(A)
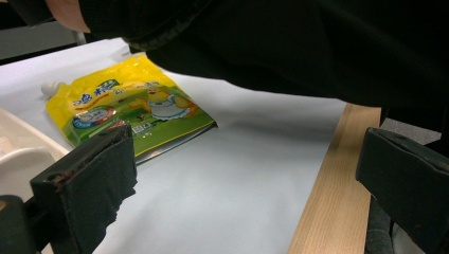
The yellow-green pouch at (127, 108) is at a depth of 25 centimetres.
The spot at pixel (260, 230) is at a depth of 17 centimetres.
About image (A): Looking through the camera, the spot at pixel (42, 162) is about 10 centimetres away.
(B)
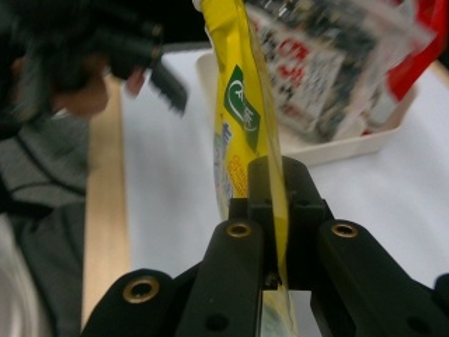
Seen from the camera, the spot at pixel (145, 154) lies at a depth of 40 centimetres.
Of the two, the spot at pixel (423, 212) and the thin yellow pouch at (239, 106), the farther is the spot at pixel (423, 212).
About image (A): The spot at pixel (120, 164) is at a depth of 8 centimetres.
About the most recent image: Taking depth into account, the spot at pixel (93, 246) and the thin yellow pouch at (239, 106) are 29 centimetres apart.
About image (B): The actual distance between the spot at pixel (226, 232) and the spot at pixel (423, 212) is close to 35 centimetres.
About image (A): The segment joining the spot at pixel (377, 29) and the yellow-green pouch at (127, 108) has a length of 23 centimetres.
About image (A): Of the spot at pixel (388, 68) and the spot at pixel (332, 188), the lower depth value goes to the spot at pixel (388, 68).
